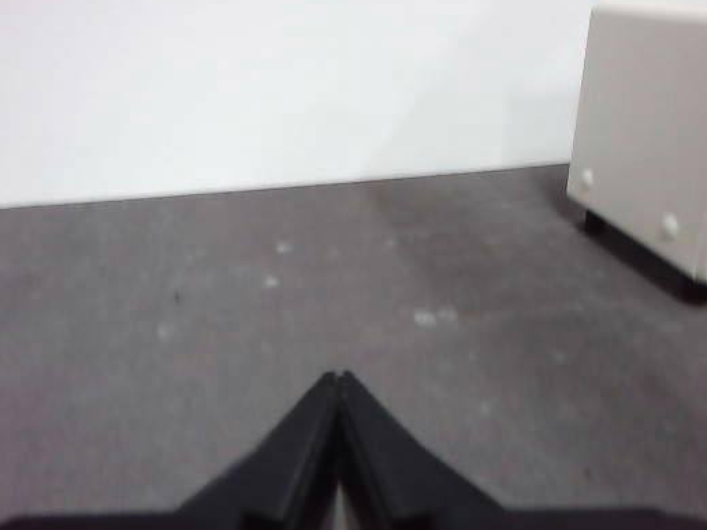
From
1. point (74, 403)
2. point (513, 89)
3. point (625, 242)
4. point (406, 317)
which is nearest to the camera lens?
point (74, 403)

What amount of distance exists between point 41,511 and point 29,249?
0.365 metres

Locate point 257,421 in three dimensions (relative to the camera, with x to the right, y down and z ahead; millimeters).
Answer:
(-55, 91, 358)

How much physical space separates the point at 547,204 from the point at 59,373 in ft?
1.659

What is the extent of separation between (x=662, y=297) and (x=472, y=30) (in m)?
0.399

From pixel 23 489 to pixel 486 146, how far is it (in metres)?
0.648

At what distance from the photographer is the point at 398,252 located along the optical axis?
0.574 meters

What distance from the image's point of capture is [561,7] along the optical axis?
74.0 centimetres

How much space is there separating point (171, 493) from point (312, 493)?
24.7 centimetres

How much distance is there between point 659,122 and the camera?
46.7 centimetres

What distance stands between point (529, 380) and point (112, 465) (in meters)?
0.248

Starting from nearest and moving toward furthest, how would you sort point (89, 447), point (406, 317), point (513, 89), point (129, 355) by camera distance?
point (89, 447) → point (129, 355) → point (406, 317) → point (513, 89)

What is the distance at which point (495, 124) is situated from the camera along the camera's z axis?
788mm

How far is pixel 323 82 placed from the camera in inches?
28.36

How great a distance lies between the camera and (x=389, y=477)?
8.6 cm

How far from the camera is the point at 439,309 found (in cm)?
47.5

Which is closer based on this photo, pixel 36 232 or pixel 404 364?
pixel 404 364

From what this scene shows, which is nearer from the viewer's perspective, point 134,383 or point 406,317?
point 134,383

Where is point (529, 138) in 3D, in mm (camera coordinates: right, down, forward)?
(226, -163, 806)

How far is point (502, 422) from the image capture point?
0.354 m

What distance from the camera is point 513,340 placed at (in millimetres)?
431

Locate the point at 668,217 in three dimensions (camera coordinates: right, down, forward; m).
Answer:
(0.234, -0.035, 0.471)
